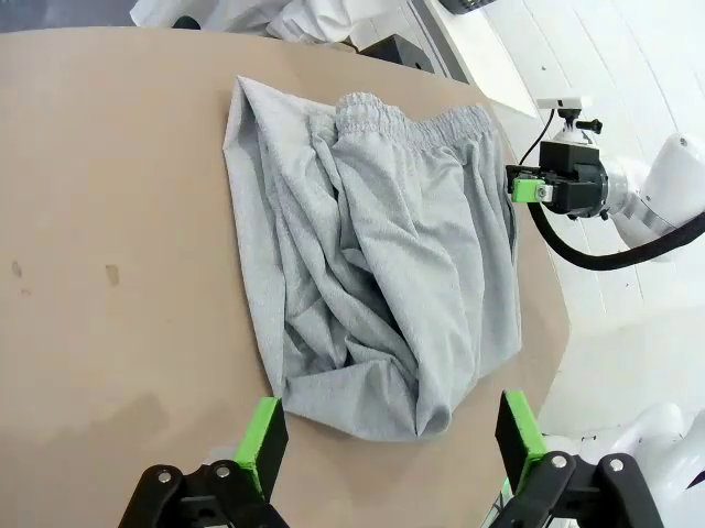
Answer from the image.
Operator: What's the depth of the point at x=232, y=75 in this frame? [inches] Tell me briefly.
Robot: From the viewpoint of this photo, the point at x=232, y=75 is 11.6 inches away.
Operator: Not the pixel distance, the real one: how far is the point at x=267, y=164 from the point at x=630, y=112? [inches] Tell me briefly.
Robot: Between the point at x=267, y=164 and the point at x=630, y=112, the distance is 66.2 inches.
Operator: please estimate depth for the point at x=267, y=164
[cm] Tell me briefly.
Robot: In camera coordinates, the point at x=267, y=164 has a depth of 28.4 centimetres.
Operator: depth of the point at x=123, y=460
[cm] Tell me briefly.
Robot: Seen from the camera, the point at x=123, y=460 lies at a depth of 17.4 centimetres.
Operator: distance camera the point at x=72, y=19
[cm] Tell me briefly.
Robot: The range from the camera to the point at x=72, y=19 is 95.3 centimetres.
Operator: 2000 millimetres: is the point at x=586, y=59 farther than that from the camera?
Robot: nope
